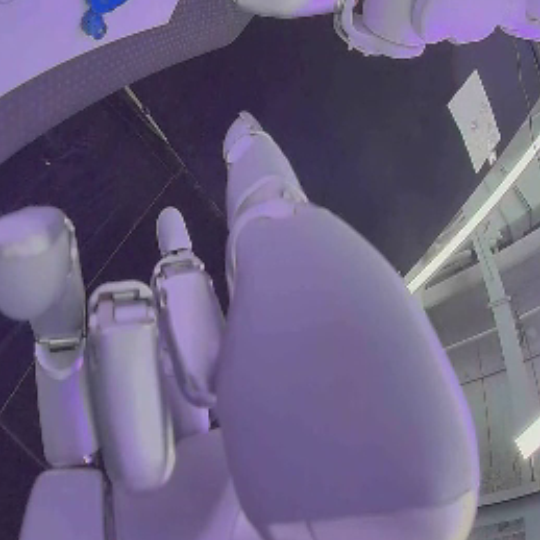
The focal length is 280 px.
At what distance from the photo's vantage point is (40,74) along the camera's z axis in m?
0.200

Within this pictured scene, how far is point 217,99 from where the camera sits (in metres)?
0.939

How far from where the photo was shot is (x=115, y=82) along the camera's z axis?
1.154ft

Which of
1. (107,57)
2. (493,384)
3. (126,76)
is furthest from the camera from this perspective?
(493,384)

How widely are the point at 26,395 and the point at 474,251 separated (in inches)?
134.13

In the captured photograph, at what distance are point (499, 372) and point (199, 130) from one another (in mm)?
2981

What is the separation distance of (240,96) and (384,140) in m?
0.567

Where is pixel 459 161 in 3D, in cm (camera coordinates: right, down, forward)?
(82.1, -36.4, 101.8)

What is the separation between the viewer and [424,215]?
109.1 centimetres

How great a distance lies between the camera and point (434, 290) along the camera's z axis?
276.1 cm

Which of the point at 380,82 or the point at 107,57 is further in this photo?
the point at 380,82

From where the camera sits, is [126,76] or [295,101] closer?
[126,76]

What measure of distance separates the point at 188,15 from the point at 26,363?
74.7cm

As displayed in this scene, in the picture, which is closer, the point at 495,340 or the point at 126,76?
the point at 126,76

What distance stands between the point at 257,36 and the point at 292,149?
14.08 inches

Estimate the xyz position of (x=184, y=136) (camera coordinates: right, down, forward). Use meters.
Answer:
(-0.318, -0.400, 0.972)

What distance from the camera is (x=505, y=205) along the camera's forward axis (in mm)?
2480

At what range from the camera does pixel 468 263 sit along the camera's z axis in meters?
2.570

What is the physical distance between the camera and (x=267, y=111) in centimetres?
96.2

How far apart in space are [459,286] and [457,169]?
2.027 metres

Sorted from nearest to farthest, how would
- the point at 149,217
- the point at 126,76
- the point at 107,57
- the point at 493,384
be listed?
the point at 107,57
the point at 126,76
the point at 149,217
the point at 493,384

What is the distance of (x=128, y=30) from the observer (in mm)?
277

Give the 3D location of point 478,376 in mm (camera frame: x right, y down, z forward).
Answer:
(2099, 871, 2319)
